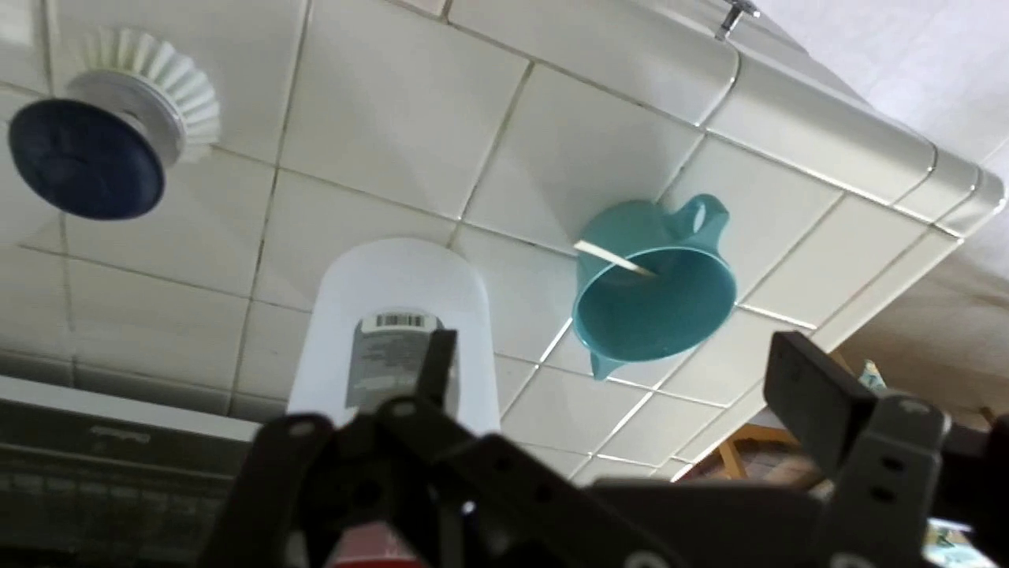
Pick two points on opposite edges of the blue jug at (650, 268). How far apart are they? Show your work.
Real size ≈ 10.2 cm
Edges: (643, 200), (660, 359)
Size in the image = √((660 - 643)² + (359 - 200)²) = 160 px
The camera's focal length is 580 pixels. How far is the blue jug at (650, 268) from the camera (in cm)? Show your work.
Depth = focal length · real size / size in the image = 580 · 10.2 / 160 = 37.0 cm
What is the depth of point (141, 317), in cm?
40.8
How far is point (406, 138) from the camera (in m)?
0.329
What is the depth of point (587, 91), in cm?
31.7
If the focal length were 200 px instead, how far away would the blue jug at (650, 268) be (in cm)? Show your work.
Depth = focal length · real size / size in the image = 200 · 10.2 / 160 = 12.7 cm
